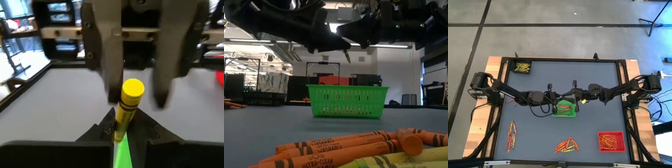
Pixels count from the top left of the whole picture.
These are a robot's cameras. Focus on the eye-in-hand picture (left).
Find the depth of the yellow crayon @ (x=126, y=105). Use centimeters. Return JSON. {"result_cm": 7.1}
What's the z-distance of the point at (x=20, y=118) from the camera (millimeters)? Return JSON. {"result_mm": 357}
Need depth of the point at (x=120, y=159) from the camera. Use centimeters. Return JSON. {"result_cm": 18.7}
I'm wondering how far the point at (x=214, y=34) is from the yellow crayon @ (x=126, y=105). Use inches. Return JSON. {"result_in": 3.7}
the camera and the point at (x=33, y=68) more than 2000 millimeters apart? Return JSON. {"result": true}
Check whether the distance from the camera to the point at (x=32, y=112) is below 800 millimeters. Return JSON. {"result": true}
